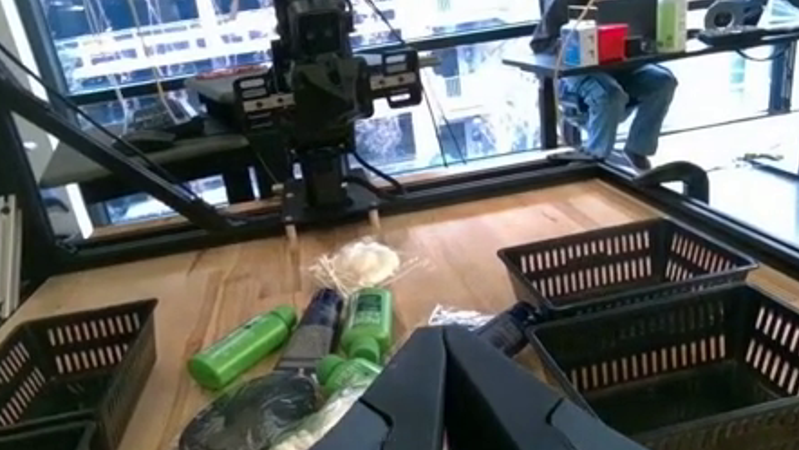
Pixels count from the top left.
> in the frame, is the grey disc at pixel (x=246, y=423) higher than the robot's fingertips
no
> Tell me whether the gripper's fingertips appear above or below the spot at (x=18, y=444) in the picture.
above
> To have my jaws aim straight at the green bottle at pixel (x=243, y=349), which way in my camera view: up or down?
down
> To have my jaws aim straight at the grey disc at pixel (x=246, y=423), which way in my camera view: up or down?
down
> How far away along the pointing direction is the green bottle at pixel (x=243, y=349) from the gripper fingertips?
11.9 inches
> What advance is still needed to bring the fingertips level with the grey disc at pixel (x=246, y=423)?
8.7 inches
